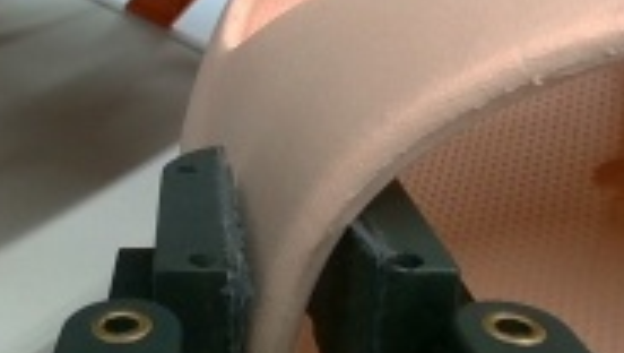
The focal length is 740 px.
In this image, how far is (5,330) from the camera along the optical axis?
241mm

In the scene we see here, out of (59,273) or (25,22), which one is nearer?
(59,273)

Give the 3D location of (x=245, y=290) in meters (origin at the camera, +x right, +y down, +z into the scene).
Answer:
(-0.008, 0.013, 0.083)

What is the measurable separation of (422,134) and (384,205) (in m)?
0.011

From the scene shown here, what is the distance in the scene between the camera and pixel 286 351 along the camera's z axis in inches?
3.27

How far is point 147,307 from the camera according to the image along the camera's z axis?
7.1 centimetres

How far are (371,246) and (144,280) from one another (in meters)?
0.027

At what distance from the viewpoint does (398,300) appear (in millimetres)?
75

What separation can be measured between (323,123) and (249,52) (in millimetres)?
43

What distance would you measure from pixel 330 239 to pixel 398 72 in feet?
0.065

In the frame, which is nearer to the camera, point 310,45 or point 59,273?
point 310,45

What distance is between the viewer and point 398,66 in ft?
0.278

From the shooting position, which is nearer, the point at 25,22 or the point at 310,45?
the point at 310,45

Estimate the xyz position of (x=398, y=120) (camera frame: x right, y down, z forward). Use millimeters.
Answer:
(9, -6, 80)

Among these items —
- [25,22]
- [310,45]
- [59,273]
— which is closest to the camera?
[310,45]

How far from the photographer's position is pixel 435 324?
0.249 ft

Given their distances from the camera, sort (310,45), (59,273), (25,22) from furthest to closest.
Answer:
(25,22), (59,273), (310,45)

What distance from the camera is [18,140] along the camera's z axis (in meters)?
0.329

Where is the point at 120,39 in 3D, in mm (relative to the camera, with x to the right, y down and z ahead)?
(-114, -82, 425)

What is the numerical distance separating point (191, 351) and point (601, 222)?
122mm

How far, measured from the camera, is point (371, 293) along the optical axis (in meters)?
0.077

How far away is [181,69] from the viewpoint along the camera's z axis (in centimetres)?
40.9
